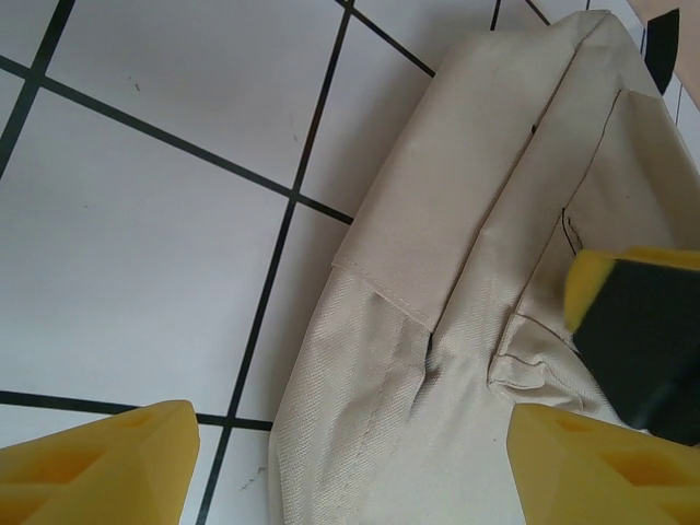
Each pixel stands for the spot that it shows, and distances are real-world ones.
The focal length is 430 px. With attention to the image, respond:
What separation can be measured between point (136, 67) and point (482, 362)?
18.6 centimetres

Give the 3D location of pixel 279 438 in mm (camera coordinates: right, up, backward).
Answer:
(-25, -63, -157)

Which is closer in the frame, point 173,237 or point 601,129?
point 173,237

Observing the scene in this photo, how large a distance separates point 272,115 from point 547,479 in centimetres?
16.6

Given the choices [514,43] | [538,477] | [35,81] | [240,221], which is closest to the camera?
[538,477]

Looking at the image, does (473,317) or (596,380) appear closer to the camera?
(596,380)

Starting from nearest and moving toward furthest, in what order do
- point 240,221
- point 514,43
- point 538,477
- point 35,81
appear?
point 538,477 < point 35,81 < point 240,221 < point 514,43

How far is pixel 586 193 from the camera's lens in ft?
0.714

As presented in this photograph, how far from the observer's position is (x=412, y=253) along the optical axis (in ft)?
0.619

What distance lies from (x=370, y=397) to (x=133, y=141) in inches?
5.26

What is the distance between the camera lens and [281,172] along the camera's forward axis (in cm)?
19.0

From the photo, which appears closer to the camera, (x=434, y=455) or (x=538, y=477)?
(x=538, y=477)

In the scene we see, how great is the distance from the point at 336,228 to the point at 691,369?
0.143 meters

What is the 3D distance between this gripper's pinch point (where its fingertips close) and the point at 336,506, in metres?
0.100

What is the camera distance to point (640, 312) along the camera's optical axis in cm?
14.2

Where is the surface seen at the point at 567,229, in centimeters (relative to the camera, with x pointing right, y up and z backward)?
(10.8, 1.8, -21.3)

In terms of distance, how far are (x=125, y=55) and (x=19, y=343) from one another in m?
0.105

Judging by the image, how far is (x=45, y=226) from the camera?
141 millimetres

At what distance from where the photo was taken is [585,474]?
0.214ft

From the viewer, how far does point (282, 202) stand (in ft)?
0.625

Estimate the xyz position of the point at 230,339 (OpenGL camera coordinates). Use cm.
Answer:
(-4.8, -3.1, -17.7)

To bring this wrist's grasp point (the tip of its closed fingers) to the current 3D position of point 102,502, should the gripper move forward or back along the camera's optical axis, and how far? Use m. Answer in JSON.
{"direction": "back", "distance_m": 0.032}

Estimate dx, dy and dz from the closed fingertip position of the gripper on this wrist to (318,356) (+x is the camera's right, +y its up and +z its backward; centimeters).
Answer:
(-1.3, -0.1, -7.2)

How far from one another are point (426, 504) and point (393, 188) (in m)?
0.144

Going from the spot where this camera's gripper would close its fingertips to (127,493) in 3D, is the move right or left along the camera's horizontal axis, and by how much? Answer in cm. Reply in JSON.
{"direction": "left", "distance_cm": 3.6}

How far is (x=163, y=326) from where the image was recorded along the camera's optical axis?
0.162 metres

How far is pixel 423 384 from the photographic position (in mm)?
189
